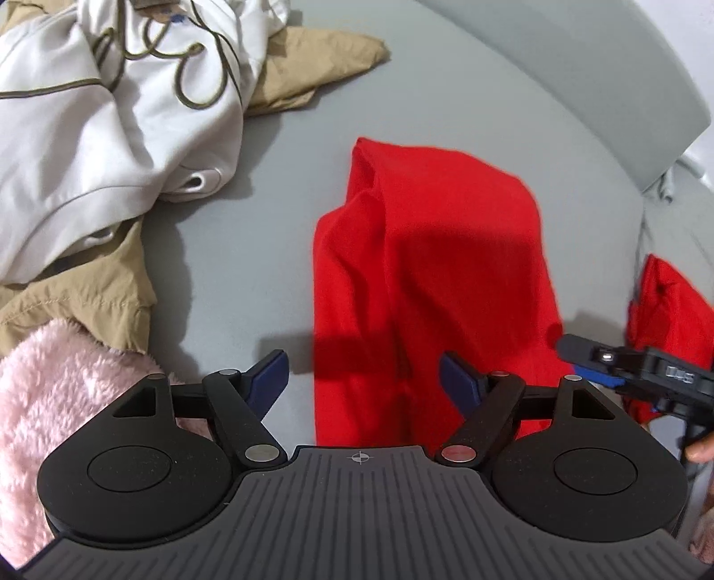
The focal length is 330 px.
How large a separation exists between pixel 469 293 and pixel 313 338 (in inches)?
3.93

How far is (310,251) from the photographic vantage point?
0.201 m

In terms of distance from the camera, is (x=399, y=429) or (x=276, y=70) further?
(x=276, y=70)

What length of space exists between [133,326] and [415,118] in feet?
0.919

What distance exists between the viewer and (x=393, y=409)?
170 millimetres

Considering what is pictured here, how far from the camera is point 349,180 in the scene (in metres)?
0.227

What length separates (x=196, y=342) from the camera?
16.1 cm

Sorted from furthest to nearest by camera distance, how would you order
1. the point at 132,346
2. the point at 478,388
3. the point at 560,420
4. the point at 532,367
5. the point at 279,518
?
the point at 532,367 > the point at 132,346 > the point at 478,388 > the point at 560,420 > the point at 279,518

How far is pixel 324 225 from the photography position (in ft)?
0.648

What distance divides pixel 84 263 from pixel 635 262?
613 mm

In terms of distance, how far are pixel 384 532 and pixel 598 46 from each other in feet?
2.067

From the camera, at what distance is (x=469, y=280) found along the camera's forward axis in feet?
0.669

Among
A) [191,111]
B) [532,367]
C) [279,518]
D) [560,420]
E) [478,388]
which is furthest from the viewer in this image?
[532,367]

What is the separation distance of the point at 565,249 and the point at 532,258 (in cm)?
11.4

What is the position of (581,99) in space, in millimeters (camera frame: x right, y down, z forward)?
(367, -303, 412)

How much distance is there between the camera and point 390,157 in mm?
213

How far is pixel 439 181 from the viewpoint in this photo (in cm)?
20.6

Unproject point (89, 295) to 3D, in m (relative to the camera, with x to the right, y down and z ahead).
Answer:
(-0.125, 0.008, 0.113)

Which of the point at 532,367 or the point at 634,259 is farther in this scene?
the point at 634,259

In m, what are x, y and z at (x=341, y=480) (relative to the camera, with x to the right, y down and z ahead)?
(-0.004, 0.037, 0.053)

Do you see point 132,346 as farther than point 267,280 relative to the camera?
No

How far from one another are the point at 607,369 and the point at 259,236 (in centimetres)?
23.2

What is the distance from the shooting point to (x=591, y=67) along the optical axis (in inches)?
14.33
